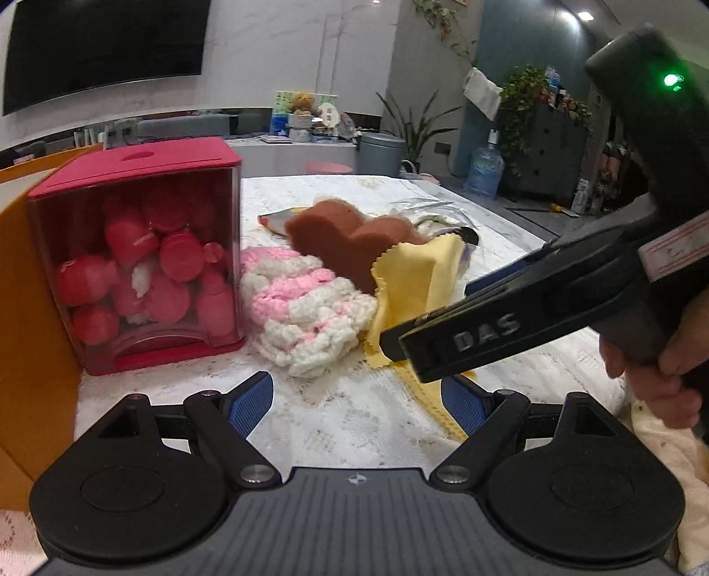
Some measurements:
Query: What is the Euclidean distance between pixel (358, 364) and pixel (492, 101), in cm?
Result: 262.2 centimetres
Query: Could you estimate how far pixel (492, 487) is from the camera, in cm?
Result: 5.3 centimetres
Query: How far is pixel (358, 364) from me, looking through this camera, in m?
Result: 0.200 metres
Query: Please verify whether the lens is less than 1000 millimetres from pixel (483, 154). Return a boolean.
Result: false
